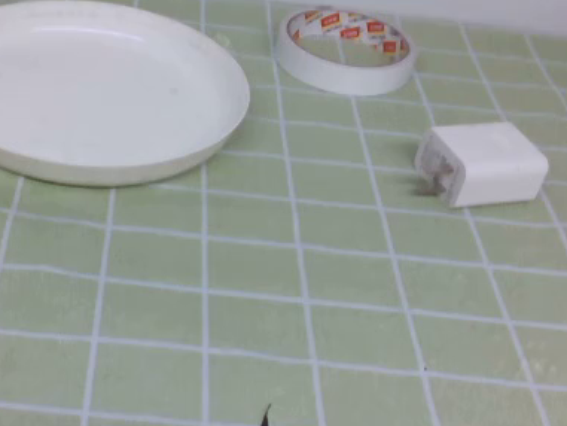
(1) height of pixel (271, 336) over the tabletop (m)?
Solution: 0.000
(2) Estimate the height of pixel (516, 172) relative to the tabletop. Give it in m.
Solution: 0.023
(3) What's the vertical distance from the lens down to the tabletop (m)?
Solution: 0.280
